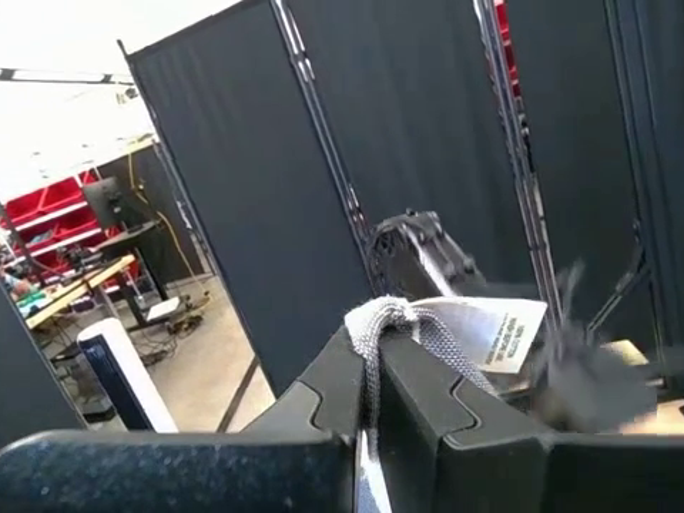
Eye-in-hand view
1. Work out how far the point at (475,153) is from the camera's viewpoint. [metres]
1.323 m
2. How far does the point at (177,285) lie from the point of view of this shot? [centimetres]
432.4 cm
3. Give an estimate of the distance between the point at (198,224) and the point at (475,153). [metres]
0.915 m
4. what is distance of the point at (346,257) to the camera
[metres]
1.504 m
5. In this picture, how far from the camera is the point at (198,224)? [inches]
61.3 in
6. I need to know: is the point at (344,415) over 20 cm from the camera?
no
